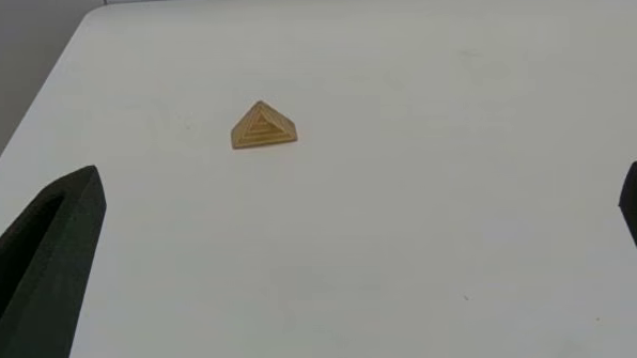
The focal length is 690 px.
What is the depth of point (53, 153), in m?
0.515
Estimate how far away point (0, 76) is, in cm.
77.7
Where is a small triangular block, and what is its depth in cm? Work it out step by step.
Location: (262, 127)
Endpoints: (234, 127), (289, 119)
Apparent size = √((289 - 234)² + (127 - 119)²) = 56 px
Physical size ≈ 4.1 cm
Depth = focal length · physical size / apparent size = 690 · 4.1 / 56 = 50.5 cm
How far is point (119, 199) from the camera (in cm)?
47.0
